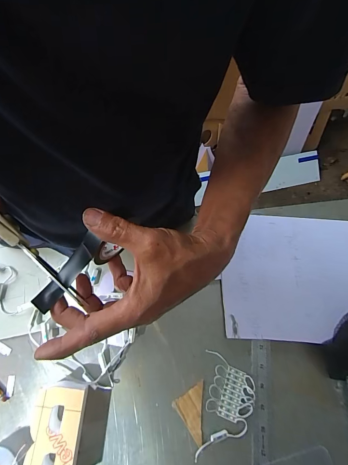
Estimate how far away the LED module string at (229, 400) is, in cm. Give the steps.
Edges: (209, 350), (196, 463)
Real size ≈ 15.8 cm
Size in the image = √((209 − 196)² + (463 − 350)²) = 114 px
Focal length ≈ 280 px
Depth = focal length × real size / size in the image = 280 × 15.8 / 114 = 38.8 cm
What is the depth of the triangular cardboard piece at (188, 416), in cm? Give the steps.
Edges: (199, 381), (198, 447)
Real size ≈ 9.1 cm
Size in the image = √((199 − 198)² + (447 − 381)²) = 66 px
Depth = focal length × real size / size in the image = 280 × 9.1 / 66 = 38.6 cm
